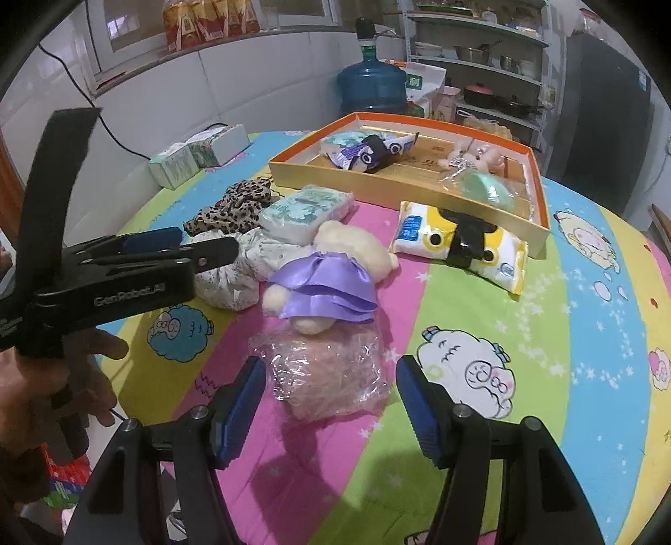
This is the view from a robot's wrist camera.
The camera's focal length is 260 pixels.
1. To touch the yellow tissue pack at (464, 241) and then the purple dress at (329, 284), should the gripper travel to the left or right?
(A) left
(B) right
(A) left
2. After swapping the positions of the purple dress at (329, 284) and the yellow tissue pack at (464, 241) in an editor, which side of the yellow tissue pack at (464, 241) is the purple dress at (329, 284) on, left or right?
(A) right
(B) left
(A) right
